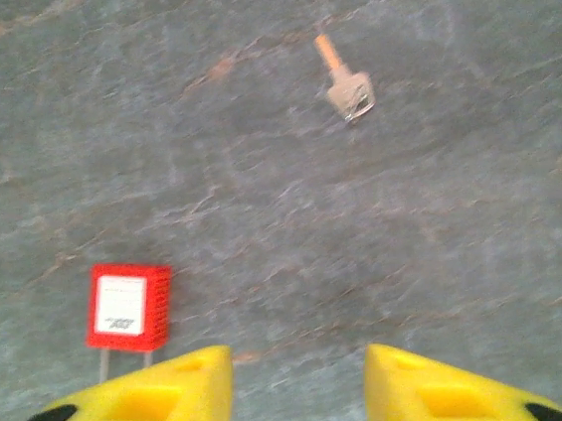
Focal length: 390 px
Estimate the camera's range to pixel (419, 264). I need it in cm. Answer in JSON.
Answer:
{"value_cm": 20}
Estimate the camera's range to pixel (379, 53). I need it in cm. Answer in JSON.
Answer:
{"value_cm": 21}
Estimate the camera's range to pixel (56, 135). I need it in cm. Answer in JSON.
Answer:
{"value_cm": 25}
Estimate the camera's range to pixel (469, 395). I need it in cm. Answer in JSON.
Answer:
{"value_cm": 7}
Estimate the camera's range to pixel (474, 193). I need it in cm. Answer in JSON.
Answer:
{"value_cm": 20}
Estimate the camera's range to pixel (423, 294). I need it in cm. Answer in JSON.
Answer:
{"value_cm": 20}
